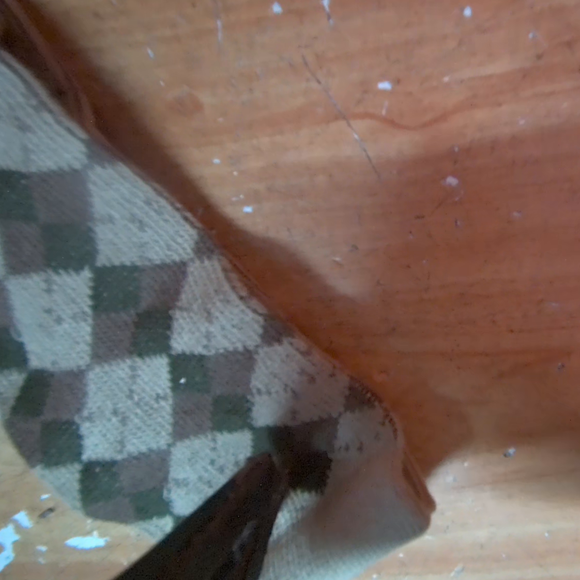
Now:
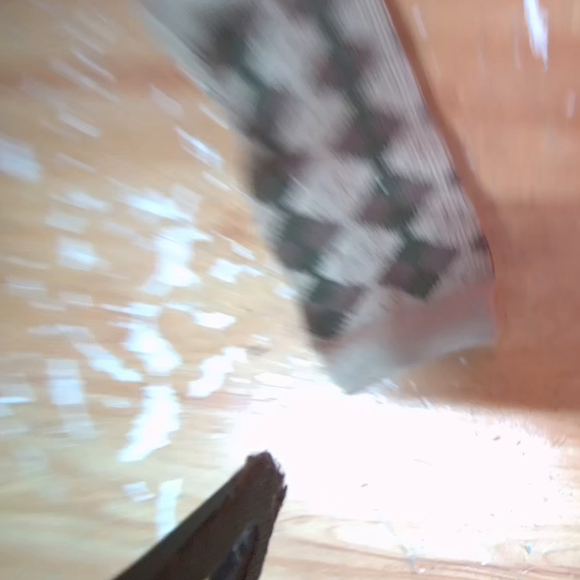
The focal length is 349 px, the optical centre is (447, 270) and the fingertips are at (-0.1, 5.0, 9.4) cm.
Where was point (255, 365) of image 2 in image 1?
[46, 528]
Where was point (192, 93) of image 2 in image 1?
out of view
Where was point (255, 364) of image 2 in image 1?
[45, 527]
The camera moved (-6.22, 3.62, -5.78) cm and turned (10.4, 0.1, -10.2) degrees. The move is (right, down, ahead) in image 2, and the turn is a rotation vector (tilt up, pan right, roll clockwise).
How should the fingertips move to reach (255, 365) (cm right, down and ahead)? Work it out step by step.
Same point in image 1: (46, 528)
Lens distortion: small
Corrected for the turn = (46, 528) rotated by (-10.4, -0.1, 10.2) degrees = (-68, 549)
Parallax in x = -68 - 255 = -323 px
Pixels from centre = -68 - 447 = -515 px
Depth = (focal length * move right - pixels from centre * move ahead) / parallax = (349 * (-6.22) - (-515) * (-5.78)) / (-323) = (-2170.78 - 2976.7) / (-323) = -5147.48 / (-323) = 15.9 cm
Right of the camera: about -8.7 cm
Down from the camera: about 4.1 cm
Offset = (right, down, depth) - fingertips = (-8.7, 4.1, 15.9) - (-0.1, 5.0, 9.4) = (-8.6, -0.9, 6.5) cm
Between the fingers? no
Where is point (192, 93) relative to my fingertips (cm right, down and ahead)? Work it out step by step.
Same point in image 1: out of view, so can't triangulate
Depth: about 16.4 cm
Right of the camera: about -12.0 cm
Down from the camera: about -7.8 cm
Offset = (right, down, depth) - fingertips = (-12.0, -7.8, 16.4) - (-0.1, 5.0, 9.4) = (-11.9, -12.8, 7.0) cm
Between the fingers? no
